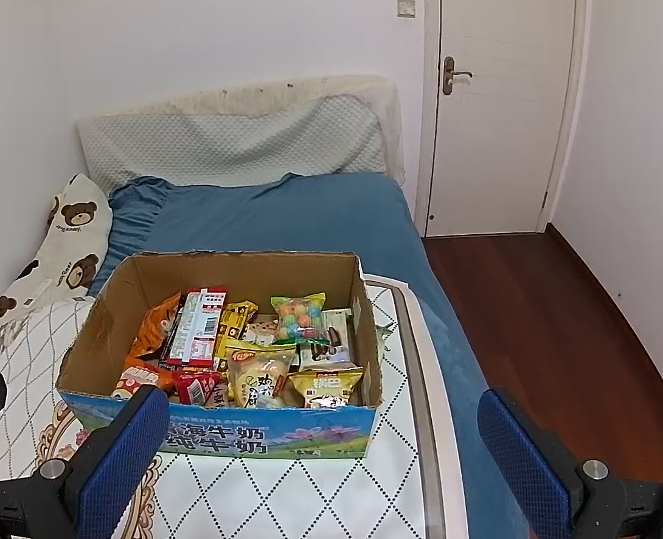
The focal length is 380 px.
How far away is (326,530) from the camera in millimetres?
310

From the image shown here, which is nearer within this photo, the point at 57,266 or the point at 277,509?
the point at 277,509

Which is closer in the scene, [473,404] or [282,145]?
[473,404]

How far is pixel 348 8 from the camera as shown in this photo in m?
1.303

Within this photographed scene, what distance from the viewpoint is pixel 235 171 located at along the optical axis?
1.639m

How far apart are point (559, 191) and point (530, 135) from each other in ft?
1.438

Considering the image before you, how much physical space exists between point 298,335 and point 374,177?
51.58 inches

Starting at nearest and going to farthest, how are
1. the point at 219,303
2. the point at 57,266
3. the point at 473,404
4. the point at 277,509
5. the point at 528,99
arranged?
the point at 277,509 → the point at 473,404 → the point at 219,303 → the point at 57,266 → the point at 528,99

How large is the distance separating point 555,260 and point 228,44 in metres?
2.026

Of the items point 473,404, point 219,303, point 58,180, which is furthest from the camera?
point 58,180

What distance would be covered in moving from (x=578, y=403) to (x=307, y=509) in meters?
1.361

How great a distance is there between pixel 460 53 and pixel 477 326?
1.243 meters

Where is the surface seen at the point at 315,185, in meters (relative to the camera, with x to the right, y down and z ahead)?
(-0.066, -0.359, 1.589)

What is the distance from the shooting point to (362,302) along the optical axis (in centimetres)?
45.5

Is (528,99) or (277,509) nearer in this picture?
(277,509)

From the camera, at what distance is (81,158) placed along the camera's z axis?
148.8 cm

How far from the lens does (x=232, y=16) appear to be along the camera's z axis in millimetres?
1272

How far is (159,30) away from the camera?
124.9cm

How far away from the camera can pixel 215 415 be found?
0.303 meters

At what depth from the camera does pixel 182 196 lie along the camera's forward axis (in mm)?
1567

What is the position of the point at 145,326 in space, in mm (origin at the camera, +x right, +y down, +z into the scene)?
(-247, 76, 453)

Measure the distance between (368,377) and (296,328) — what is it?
119 millimetres

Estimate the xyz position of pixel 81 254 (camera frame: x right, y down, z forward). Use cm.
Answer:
(-93.0, -6.1, 117.8)
